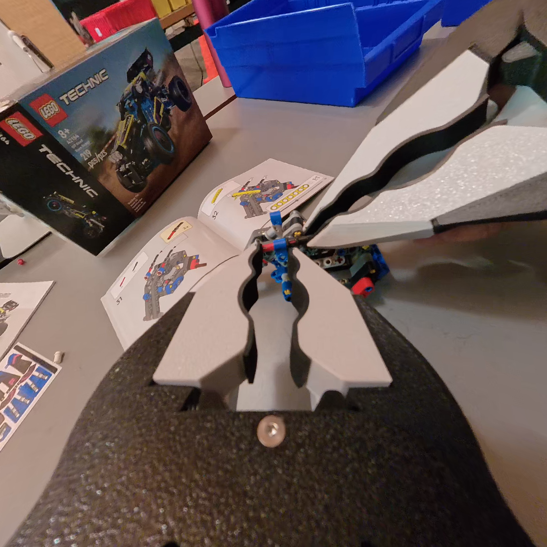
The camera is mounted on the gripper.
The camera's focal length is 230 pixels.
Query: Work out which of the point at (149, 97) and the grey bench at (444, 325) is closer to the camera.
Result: grey bench at (444, 325)
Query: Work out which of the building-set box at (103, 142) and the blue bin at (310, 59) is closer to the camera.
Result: building-set box
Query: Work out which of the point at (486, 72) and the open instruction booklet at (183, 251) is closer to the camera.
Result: point at (486, 72)
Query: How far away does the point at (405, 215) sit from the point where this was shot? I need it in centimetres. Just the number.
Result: 10.0
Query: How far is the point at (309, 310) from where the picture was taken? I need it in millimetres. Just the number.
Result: 87
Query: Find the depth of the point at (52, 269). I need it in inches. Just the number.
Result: 11.9
